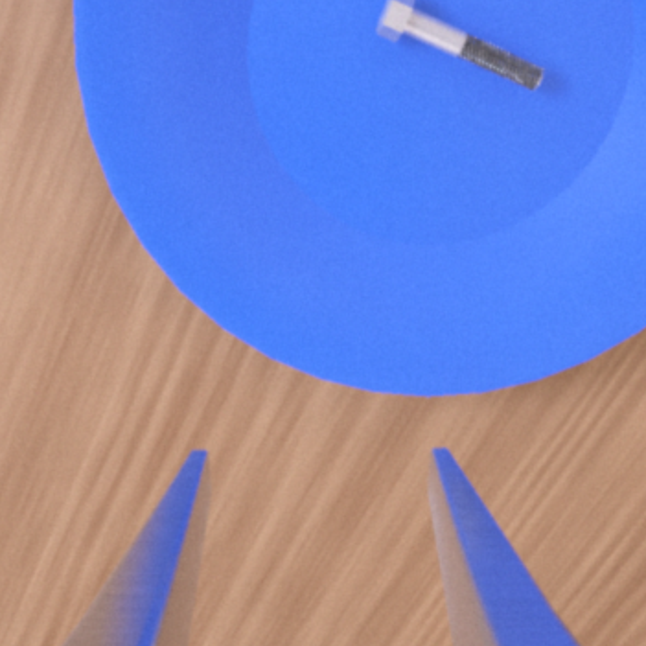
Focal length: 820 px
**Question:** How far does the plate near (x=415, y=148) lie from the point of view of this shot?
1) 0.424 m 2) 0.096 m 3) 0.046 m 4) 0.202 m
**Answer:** 4

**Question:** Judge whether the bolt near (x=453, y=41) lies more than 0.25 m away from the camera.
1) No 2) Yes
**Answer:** 1

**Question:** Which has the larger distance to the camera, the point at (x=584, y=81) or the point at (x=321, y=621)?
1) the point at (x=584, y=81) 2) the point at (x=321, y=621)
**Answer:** 2

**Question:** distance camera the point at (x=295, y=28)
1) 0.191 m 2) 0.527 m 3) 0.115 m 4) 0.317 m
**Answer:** 1

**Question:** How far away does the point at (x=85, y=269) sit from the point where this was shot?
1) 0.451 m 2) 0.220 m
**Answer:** 2

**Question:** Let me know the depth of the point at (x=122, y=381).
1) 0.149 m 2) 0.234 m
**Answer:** 2

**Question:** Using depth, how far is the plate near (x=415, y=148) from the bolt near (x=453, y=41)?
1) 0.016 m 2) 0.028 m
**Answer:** 2

